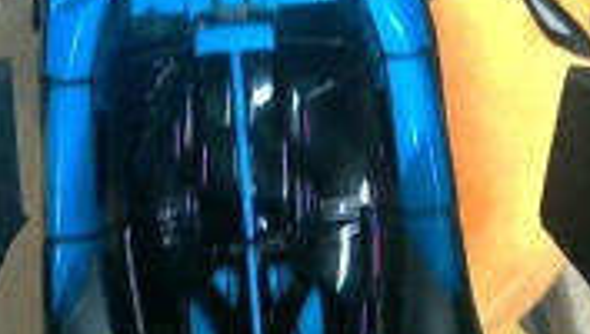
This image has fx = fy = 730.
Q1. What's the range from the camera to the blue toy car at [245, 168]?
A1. 4.1in

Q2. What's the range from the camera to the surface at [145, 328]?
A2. 4.0in

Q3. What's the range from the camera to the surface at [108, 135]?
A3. 4.3in

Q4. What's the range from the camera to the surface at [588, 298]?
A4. 9.4in

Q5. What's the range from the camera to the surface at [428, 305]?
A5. 4.2in

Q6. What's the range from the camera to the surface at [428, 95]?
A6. 4.3in

